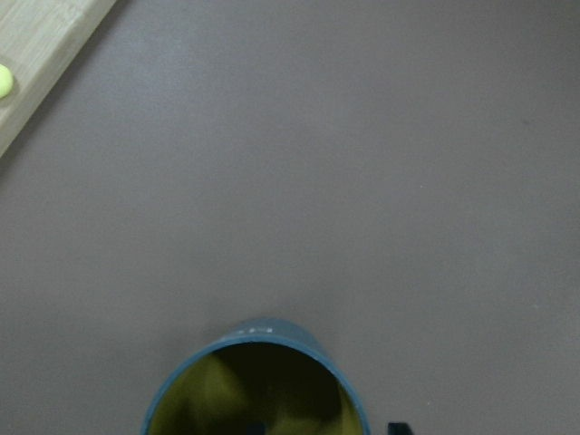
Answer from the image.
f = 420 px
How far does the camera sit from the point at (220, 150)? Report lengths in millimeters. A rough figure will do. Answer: about 260 millimetres
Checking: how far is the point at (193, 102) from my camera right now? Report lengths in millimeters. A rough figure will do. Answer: about 264 millimetres
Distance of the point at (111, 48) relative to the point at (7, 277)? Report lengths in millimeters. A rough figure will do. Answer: about 156 millimetres
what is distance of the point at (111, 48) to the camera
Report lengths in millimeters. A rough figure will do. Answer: about 269 millimetres
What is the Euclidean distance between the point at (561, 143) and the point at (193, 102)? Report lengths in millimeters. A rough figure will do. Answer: about 232 millimetres
